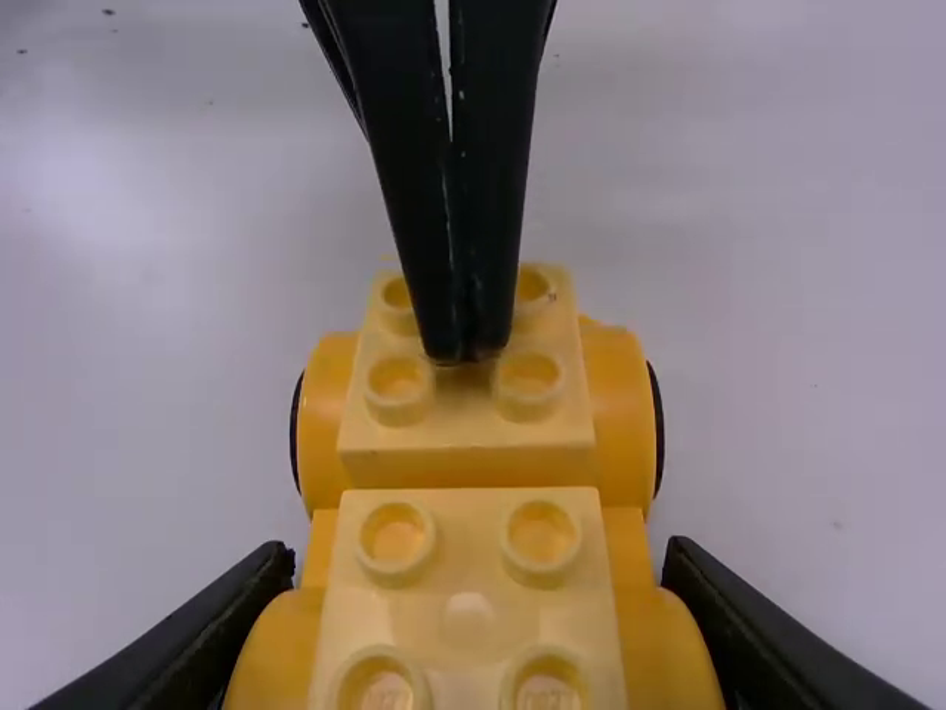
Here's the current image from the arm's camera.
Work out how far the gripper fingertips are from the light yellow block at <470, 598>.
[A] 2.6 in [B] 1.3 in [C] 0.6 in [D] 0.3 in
B
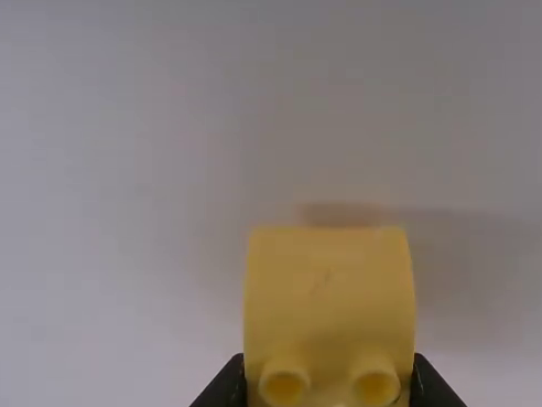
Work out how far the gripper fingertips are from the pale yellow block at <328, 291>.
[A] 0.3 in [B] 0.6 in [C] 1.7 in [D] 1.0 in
D
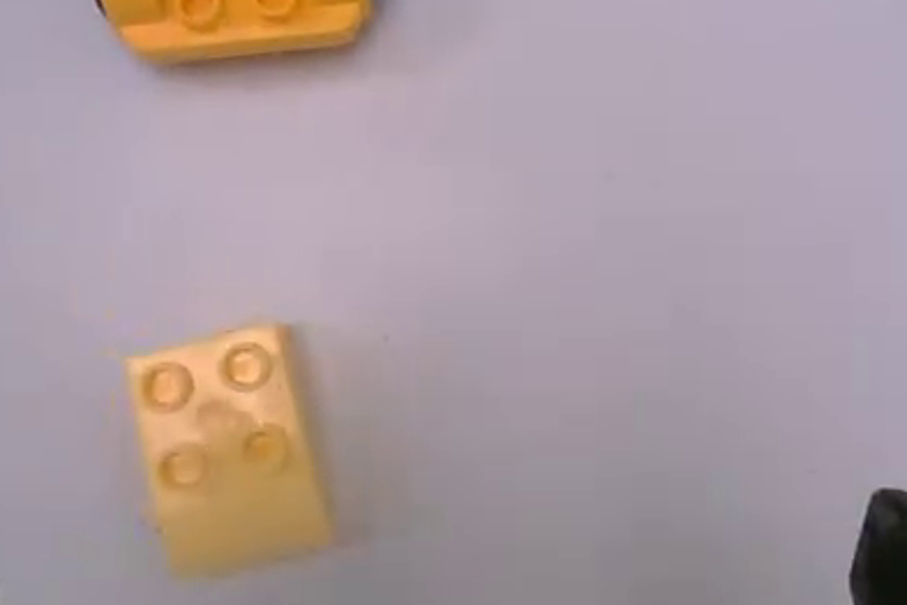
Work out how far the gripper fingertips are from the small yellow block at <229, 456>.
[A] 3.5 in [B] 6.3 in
A
